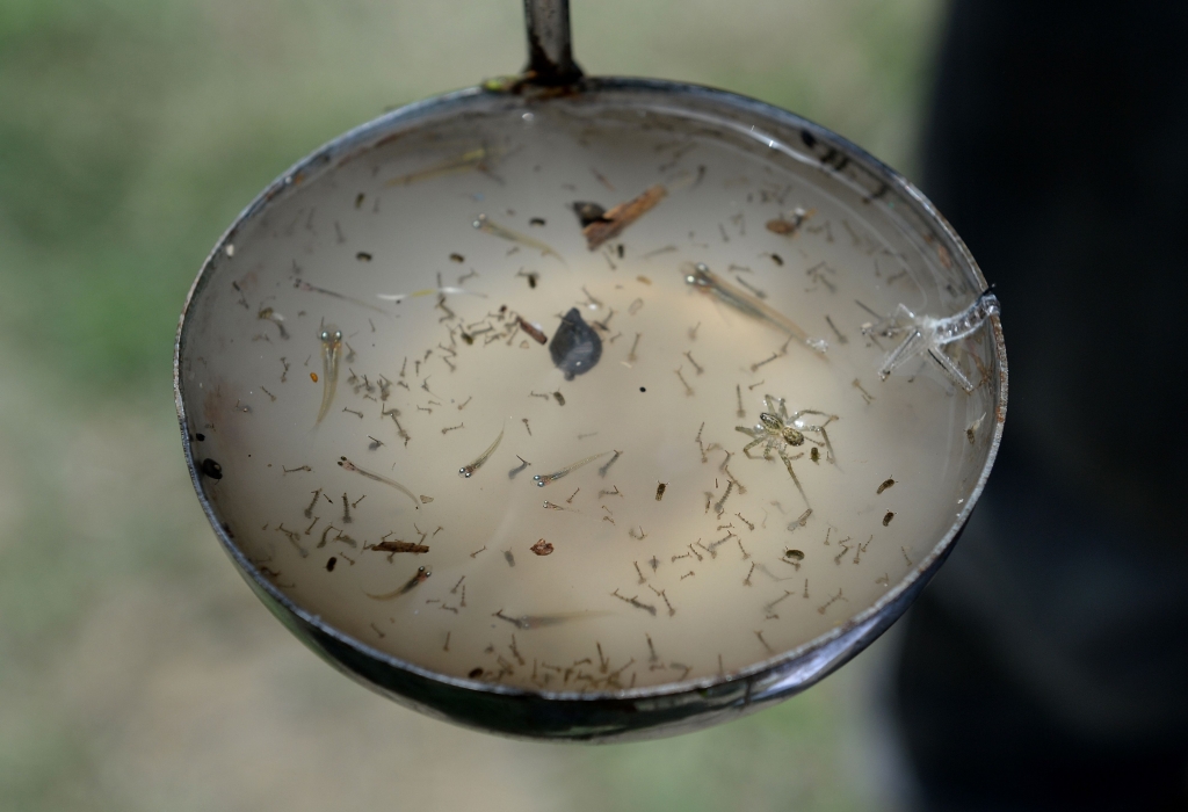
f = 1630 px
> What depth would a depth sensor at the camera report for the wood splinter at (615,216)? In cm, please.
approx. 28.1cm
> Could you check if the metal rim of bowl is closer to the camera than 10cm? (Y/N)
N
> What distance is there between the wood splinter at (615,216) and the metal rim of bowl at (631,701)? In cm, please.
approx. 10.0cm
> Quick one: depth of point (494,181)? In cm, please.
approx. 28.3cm
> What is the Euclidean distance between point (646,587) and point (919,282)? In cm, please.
approx. 6.8cm
